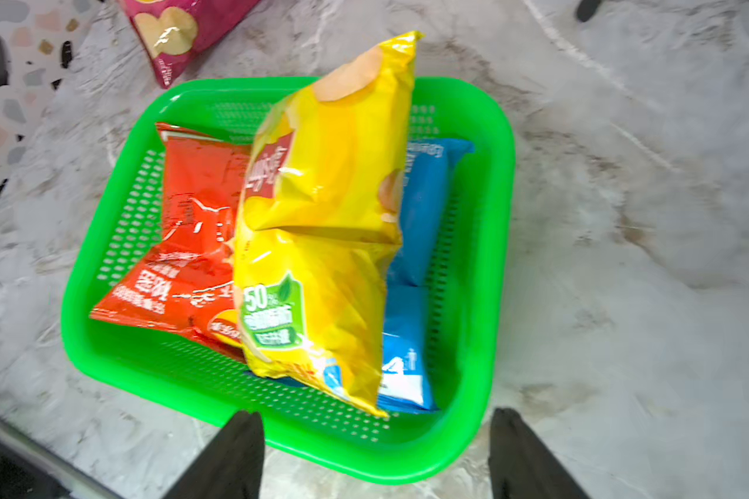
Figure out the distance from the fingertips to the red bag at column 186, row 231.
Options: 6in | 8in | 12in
12in
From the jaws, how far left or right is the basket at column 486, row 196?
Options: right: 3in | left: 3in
right: 3in
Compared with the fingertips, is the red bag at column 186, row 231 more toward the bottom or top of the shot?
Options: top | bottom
top
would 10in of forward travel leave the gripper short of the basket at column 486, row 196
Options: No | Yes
No
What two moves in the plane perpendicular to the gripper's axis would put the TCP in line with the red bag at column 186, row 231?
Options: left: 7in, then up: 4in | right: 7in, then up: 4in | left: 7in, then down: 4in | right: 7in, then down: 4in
left: 7in, then down: 4in
